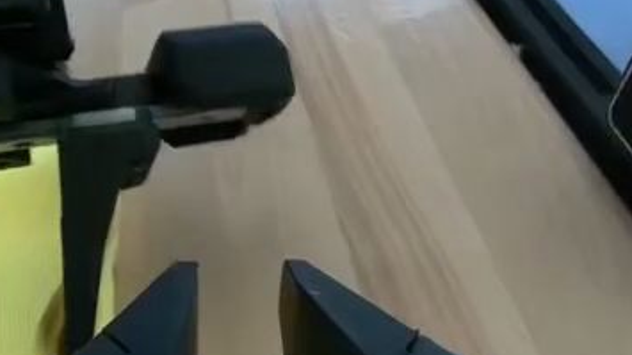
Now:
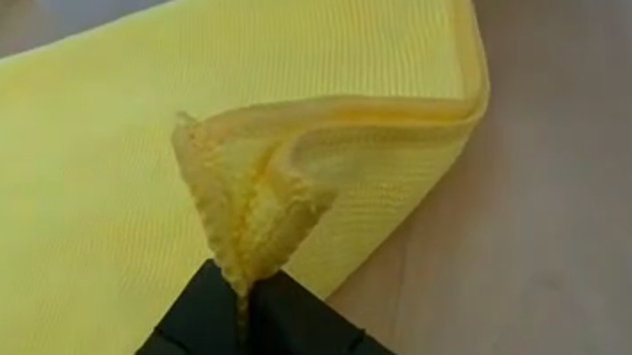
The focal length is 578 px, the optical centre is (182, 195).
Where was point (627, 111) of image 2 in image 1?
[232, 307]
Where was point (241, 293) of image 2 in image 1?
on the gripper
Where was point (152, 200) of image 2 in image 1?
out of view
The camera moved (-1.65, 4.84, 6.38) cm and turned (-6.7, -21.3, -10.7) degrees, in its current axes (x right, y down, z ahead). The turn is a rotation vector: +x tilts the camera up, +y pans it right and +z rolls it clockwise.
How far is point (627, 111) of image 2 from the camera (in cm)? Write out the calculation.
Match in image 1: (232, 307)
Lens distortion: small
With the camera's turn undone = (232, 307) rotated by (6.7, 21.3, 10.7) degrees = (444, 275)
Disparity in x = 444 - 627 = -183 px
Pixels from centre = 444 - 182 = 262 px
Depth = (focal length · move right - pixels from centre · move ahead) / disparity = (578 · (-1.65) - 262 · 6.38) / (-183) = (-953.7 - 1671.56) / (-183) = -2625.26 / (-183) = 14.3 cm
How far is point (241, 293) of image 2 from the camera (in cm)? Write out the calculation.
Match in image 1: it moves with the camera, so can't triangulate
Estimated depth ≈ 9.1 cm
